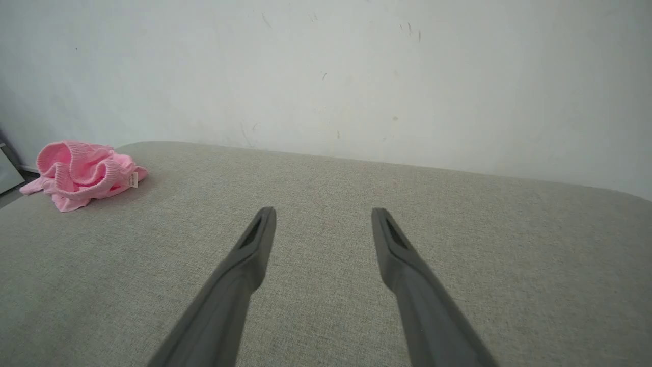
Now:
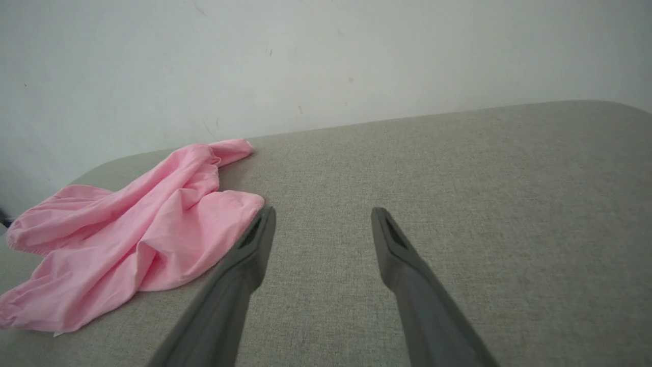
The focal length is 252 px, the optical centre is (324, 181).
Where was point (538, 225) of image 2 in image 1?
[574, 331]
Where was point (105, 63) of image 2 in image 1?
[160, 48]
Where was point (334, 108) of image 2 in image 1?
[372, 140]
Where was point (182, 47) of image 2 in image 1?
[239, 51]
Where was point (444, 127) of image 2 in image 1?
[485, 194]
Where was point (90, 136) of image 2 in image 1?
[127, 111]
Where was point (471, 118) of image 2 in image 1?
[512, 189]
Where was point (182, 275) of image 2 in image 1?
hidden
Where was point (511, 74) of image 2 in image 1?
[555, 148]
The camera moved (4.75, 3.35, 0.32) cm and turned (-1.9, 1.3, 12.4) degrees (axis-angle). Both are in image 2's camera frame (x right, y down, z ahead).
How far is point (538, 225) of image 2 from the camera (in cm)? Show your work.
Match in image 1: (574, 331)
Lens distortion: too large to triangulate
Estimated depth ≈ 19.4 cm
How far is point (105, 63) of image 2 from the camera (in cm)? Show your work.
Match in image 1: (160, 48)
Lens distortion: too large to triangulate
Estimated depth ≈ 58.9 cm
